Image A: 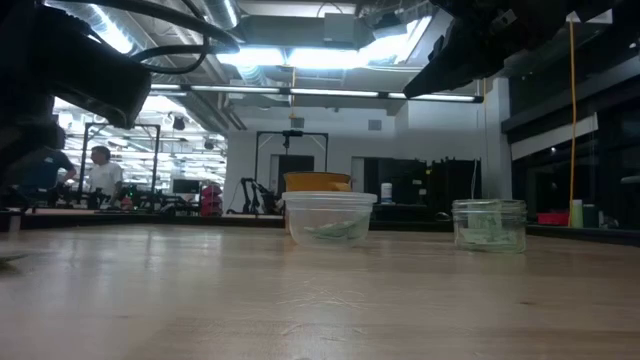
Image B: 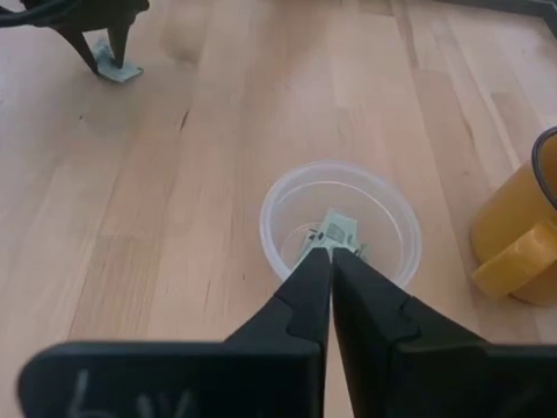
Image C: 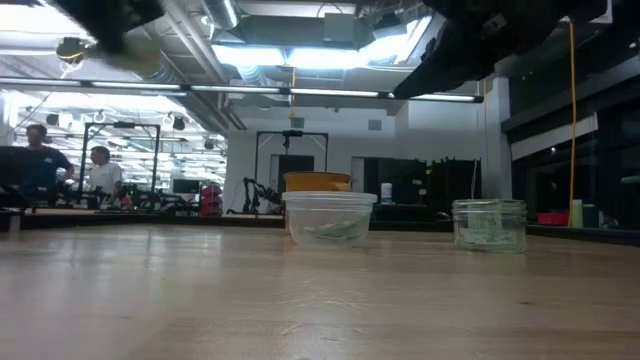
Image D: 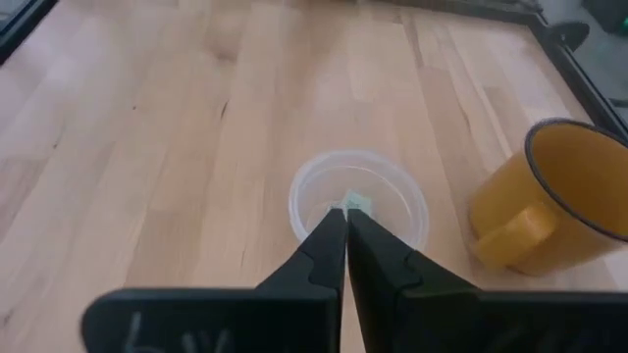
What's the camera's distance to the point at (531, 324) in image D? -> Its depth is about 0.034 m.
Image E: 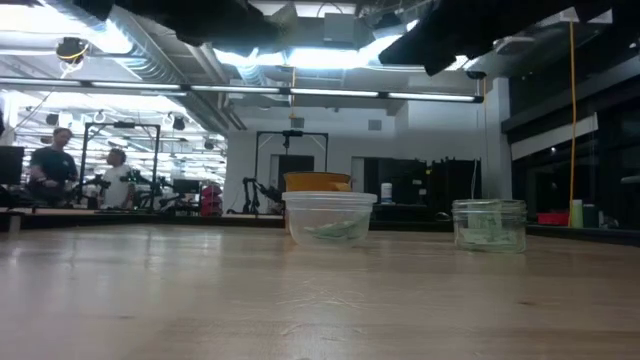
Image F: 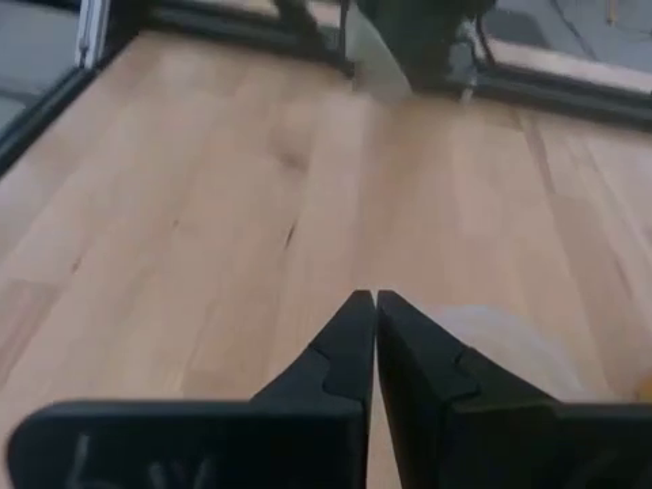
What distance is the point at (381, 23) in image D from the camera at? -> It's 0.486 m away.
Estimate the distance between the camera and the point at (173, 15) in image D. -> Maybe 0.415 m.
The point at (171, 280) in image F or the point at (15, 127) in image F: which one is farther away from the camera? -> The point at (15, 127) in image F is further away.
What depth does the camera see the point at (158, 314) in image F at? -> Close to 0.284 m.
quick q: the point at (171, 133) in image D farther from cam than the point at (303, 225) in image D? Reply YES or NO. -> YES.
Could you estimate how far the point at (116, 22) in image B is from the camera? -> It's 0.315 m away.
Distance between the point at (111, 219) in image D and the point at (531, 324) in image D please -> Just about 0.285 m.
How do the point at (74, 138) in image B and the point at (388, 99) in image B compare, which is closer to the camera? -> The point at (74, 138) in image B is closer.
